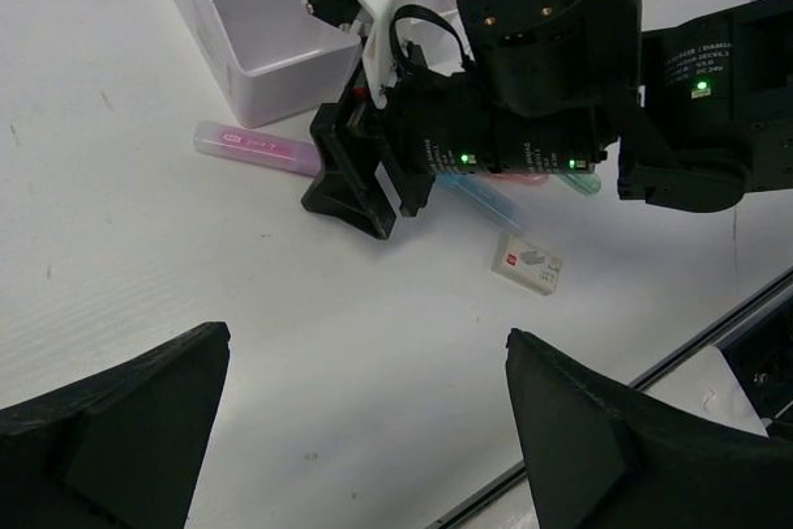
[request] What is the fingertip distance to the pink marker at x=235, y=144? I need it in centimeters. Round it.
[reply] Approximately 28 centimeters.
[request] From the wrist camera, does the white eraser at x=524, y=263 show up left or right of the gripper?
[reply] I'd say right.
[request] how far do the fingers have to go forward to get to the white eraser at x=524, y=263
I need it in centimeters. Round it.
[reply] I'd say 20 centimeters.
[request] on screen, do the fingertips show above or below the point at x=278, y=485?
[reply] The fingertips appear above the point at x=278, y=485 in the photo.
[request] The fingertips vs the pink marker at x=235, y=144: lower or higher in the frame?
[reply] The fingertips are lower in the frame.
